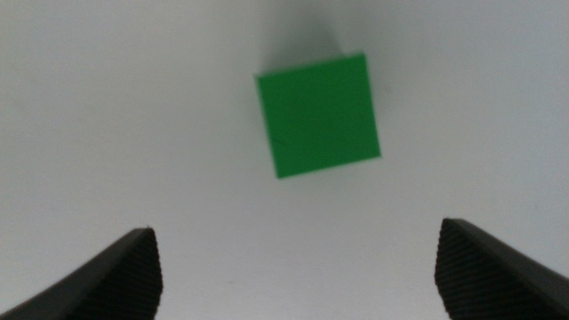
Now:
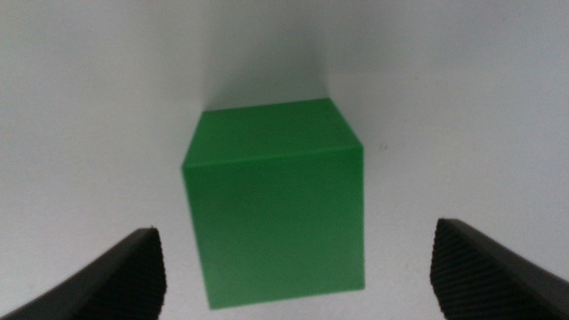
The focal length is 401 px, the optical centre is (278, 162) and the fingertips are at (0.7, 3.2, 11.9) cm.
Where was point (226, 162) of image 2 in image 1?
[282, 74]
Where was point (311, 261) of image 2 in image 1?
[342, 137]
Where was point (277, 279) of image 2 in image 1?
[321, 152]
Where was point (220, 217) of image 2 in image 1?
[281, 111]
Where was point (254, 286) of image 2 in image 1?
[306, 158]
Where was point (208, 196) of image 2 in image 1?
[274, 97]
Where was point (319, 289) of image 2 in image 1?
[350, 157]
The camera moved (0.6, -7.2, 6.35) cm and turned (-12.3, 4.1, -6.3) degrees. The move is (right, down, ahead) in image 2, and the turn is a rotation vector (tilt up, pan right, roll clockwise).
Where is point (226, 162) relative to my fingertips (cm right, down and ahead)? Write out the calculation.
Match in image 1: (282, 74)
Lens distortion: small
With the camera's turn undone = (282, 74) rotated by (12.3, -4.1, 6.3) degrees = (268, -23)
Shift in y = -23 - 162 = -185 px
Pixels from centre = -23 - 162 = -185 px
Depth = (focal length * move down - pixels from centre * move ahead) / shift = (401 * (-7.2) - (-185) * 6.35) / (-185) = (-2887.2 - (-1174.75)) / (-185) = -1712.45 / (-185) = 9.3 cm
Right of the camera = (x - centre x) * depth / focal length = (226 - 278) * 9.3 / 401 = -1.2 cm
Down from the camera = (y - centre y) * depth / focal length = (162 - 162) * 9.3 / 401 = 0.0 cm
Offset = (right, down, depth) - fingertips = (-1.2, 0.0, 9.3) - (0.7, 3.2, 11.9) = (-1.9, -3.2, -2.6) cm
Would the fingertips close on that exact spot? no
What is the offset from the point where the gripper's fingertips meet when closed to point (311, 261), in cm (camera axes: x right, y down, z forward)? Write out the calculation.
Match in image 1: (342, 137)
Lens distortion: small
With the camera's turn undone = (342, 137) rotated by (12.3, -4.1, 6.3) degrees = (322, 55)
Shift in y = 55 - 261 = -206 px
Pixels from centre = 55 - 162 = -107 px
Depth = (focal length * move down - pixels from centre * move ahead) / shift = (401 * (-7.2) - (-107) * 6.35) / (-206) = (-2887.2 - (-679.45)) / (-206) = -2207.75 / (-206) = 10.7 cm
Right of the camera = (x - centre x) * depth / focal length = (311 - 278) * 10.7 / 401 = 0.9 cm
Down from the camera = (y - centre y) * depth / focal length = (261 - 162) * 10.7 / 401 = 2.6 cm
Offset = (right, down, depth) - fingertips = (0.9, 2.6, 10.7) - (0.7, 3.2, 11.9) = (0.2, -0.6, -1.2) cm
Would the fingertips close on that exact spot? yes
